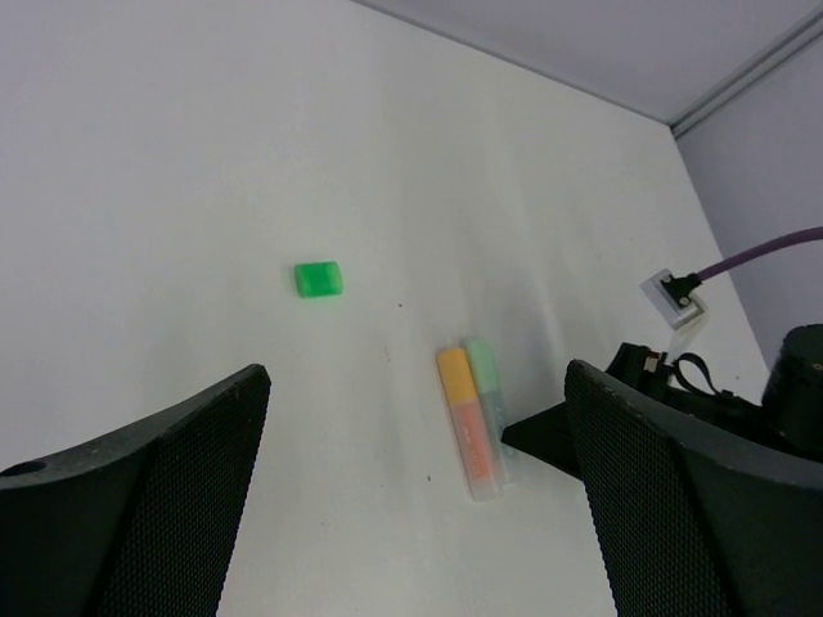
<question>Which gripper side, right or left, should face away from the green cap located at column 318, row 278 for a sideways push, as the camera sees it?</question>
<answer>Right.</answer>
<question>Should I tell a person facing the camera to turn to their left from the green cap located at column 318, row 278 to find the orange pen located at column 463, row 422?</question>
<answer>Yes.</answer>
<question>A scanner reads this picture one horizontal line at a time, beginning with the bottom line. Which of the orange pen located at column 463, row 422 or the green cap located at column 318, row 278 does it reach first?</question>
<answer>The orange pen.</answer>
